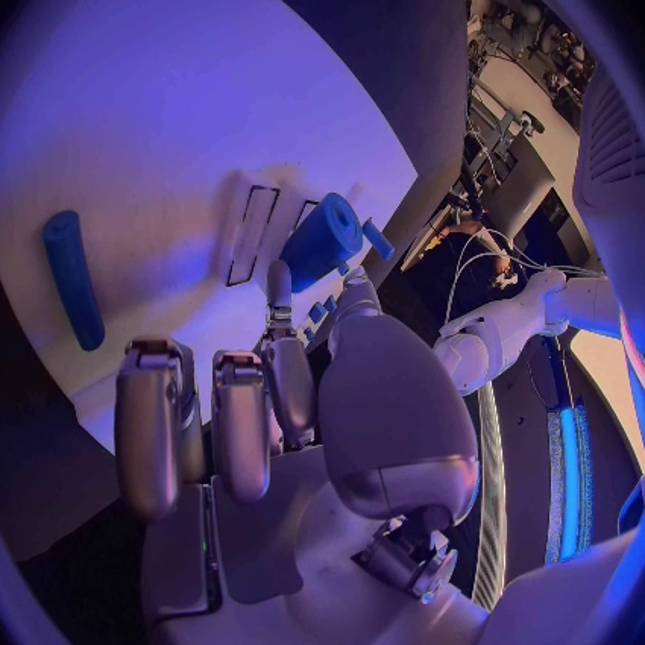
How much distance separates the camera from point (255, 330), in centimeters? Format: JSON Answer: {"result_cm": 21.6}
From the camera's point of view, which is nearer: point (275, 196) or point (284, 232)? Format: JSON Answer: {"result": "point (275, 196)"}
Estimate the distance between the camera and point (167, 292). Answer in centimeters. Format: JSON Answer: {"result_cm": 9.6}
Depth estimate for point (167, 243), please. Answer in centimeters. Format: JSON Answer: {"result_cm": 7.9}
So how far away from us is point (310, 202) in this picture, in centimeters? Format: JSON Answer: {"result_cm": 11.5}
I want to know how far point (258, 225) is from the camera. Answer in centimeters. Format: JSON Answer: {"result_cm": 10.5}
How much distance lies between point (310, 202) and point (167, 243), point to point, in centimeters? Format: JSON Answer: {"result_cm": 8.1}
